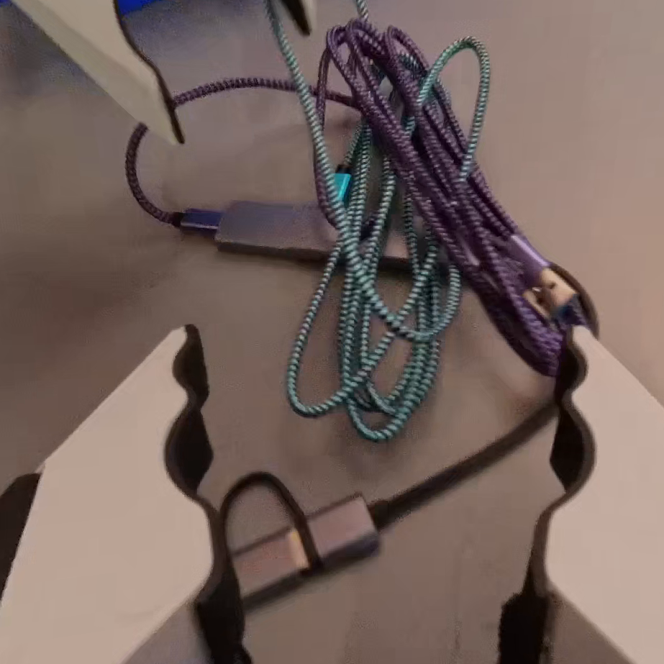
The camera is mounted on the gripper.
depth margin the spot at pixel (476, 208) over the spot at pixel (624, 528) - 12.3 centimetres
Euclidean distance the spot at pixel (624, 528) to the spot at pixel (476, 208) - 14.1 centimetres
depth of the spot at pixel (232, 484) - 19.2 centimetres
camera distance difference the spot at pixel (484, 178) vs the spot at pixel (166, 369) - 9.2 centimetres
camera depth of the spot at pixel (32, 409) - 22.7 centimetres
